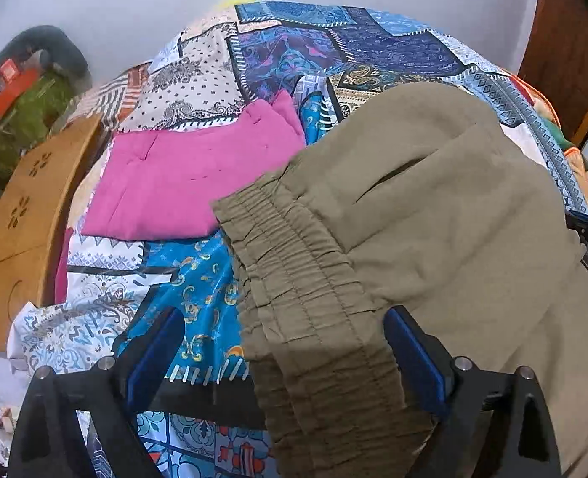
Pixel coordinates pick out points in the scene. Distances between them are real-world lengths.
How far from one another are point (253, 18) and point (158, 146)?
0.363 metres

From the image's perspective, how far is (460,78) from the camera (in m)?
0.317

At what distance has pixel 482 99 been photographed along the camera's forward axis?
0.271m

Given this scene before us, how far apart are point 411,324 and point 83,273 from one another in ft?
0.856

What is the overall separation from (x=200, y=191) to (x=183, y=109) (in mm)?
181

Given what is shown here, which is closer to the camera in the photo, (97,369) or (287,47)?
(97,369)

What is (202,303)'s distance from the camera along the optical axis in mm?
171

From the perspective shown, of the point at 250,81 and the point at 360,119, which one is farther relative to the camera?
the point at 250,81

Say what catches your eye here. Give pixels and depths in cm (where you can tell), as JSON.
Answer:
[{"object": "bed", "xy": [315, 55], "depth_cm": 36.2}, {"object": "olive pants", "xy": [449, 228]}, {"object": "pink garment", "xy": [193, 185], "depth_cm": 24.8}]

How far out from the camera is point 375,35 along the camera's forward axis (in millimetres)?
393

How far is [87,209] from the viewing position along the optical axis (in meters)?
0.224

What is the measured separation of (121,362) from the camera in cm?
6.2

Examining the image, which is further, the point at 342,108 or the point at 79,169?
the point at 79,169

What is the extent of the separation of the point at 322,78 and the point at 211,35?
0.315m

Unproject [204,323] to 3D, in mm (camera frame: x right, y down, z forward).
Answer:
(-60, 58, 162)

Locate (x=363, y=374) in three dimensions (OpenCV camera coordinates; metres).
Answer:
(0.030, 0.057, 0.097)

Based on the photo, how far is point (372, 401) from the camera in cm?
9.0

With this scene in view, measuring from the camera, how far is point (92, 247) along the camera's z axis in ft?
0.644
